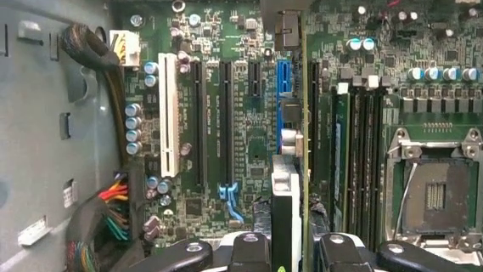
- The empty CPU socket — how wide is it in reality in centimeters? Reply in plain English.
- Roughly 4.9 centimeters.
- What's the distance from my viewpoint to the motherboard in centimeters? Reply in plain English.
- Roughly 24.8 centimeters.
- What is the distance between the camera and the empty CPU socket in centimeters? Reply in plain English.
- I'd estimate 25.2 centimeters.
